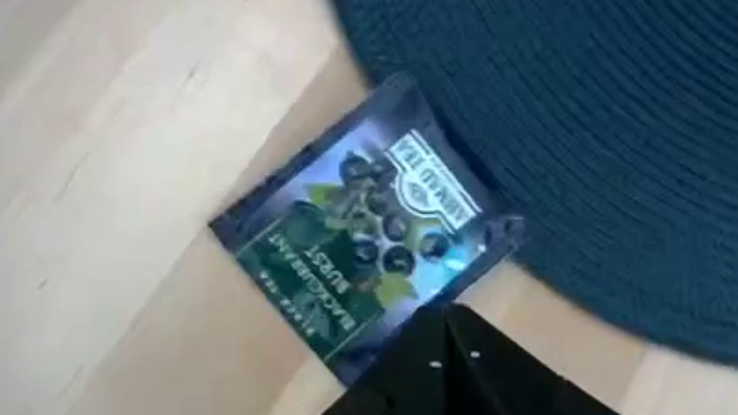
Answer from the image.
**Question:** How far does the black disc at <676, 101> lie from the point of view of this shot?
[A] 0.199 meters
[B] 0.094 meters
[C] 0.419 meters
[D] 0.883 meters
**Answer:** [A]

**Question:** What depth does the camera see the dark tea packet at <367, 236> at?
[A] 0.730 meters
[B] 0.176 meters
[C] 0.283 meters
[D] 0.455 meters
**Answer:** [B]

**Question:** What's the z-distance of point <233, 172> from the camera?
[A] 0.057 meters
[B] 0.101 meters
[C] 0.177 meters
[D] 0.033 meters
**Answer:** [C]

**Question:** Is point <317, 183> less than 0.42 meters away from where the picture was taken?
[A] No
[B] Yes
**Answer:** [B]

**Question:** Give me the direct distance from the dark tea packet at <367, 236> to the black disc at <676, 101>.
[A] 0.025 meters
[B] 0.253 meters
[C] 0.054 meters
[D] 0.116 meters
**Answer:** [D]

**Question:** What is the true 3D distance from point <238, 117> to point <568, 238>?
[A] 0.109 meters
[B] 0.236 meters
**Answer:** [A]

